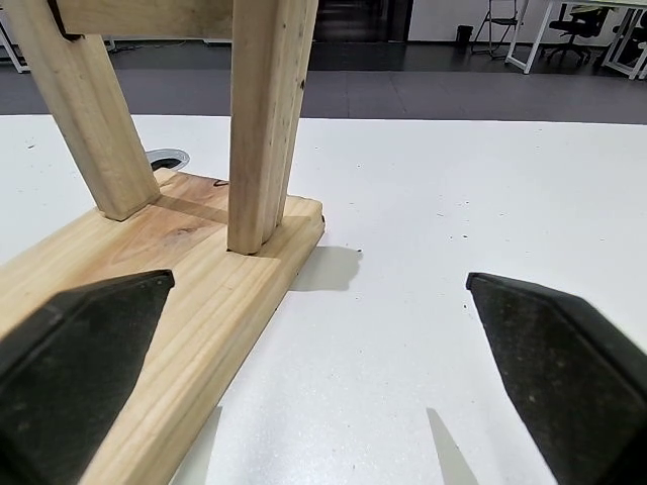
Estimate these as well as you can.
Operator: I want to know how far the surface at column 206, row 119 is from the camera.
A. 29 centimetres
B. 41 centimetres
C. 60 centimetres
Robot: B.
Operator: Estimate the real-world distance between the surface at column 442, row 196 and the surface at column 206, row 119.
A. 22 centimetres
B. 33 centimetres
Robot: B.
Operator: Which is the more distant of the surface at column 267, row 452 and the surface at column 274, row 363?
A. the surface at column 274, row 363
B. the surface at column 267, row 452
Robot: A.
